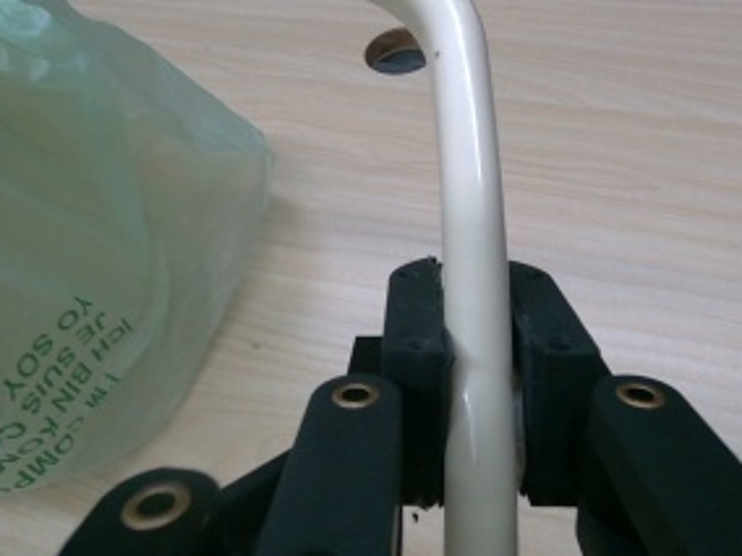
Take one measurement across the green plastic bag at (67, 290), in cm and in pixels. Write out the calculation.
Actual size ≈ 16.8 cm
Endpoints: (67, 6), (67, 471)
Apparent size = 471 − 6 = 465 px
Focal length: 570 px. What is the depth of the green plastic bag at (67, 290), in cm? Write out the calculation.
Depth = focal length × actual size / apparent size = 570 × 16.8 / 465 = 20.6 cm
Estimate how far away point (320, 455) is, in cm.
6.1
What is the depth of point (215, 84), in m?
0.375
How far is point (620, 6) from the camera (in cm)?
36.3
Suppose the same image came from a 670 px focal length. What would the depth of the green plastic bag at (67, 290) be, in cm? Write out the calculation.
Depth = focal length × actual size / apparent size = 670 × 16.8 / 465 = 24.2 cm
